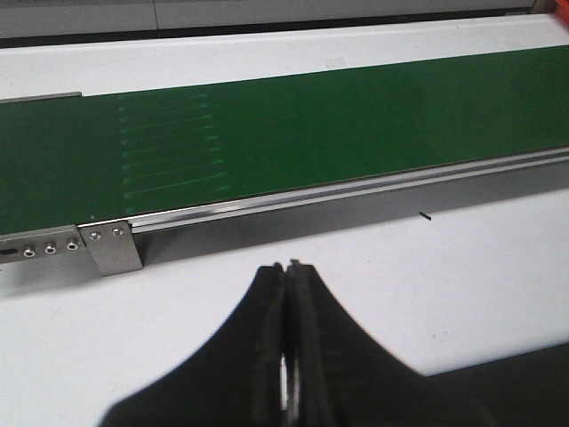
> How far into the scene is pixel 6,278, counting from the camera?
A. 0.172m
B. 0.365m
B
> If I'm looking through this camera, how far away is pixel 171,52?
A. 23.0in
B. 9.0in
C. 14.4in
A
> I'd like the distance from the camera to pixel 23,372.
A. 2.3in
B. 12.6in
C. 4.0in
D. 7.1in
B
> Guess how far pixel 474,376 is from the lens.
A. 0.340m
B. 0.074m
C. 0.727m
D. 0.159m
A
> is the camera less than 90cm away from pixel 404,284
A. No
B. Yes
B
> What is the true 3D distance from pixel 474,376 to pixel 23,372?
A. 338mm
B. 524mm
A
